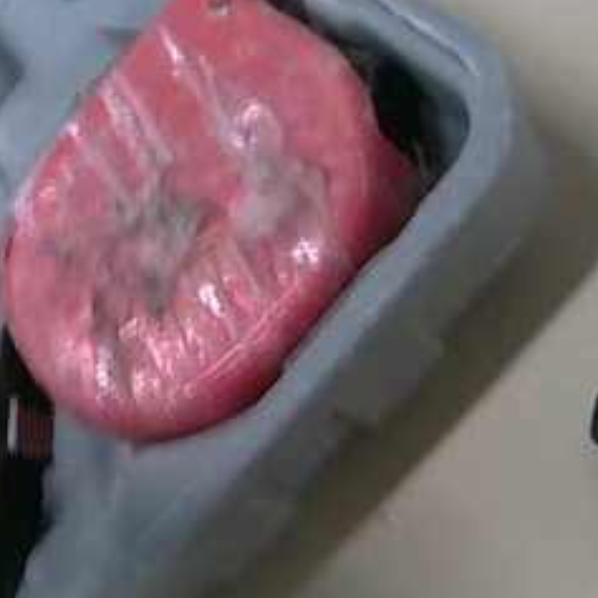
Q1. Measure the width of the pink tape measure from the image. Tell me briefly.
A1. In reality, the pink tape measure is 57 millimeters wide.

Q2. What's the camera depth reading for the pink tape measure? Tell me briefly.
A2. Relative to the camera, the pink tape measure sits at a depth of 121 millimeters.

